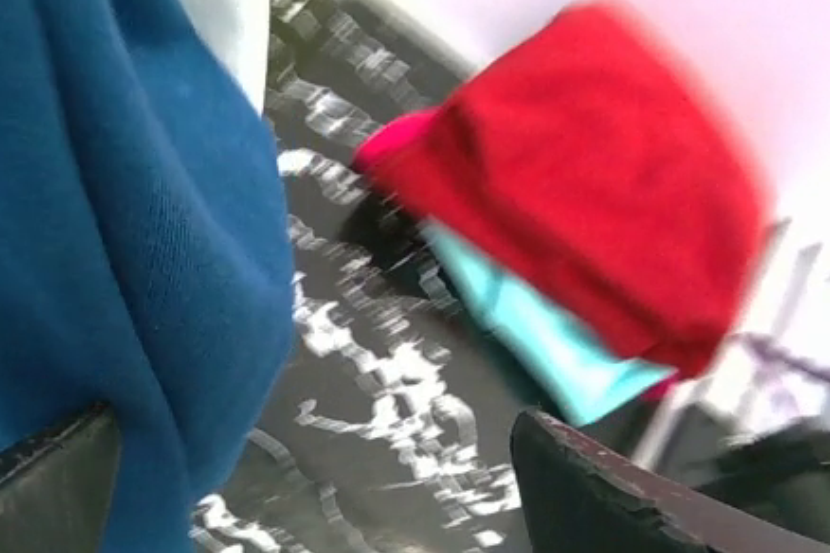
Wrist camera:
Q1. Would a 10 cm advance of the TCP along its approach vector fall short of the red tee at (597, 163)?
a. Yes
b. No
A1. a

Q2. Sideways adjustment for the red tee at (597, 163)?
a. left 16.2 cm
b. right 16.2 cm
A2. b

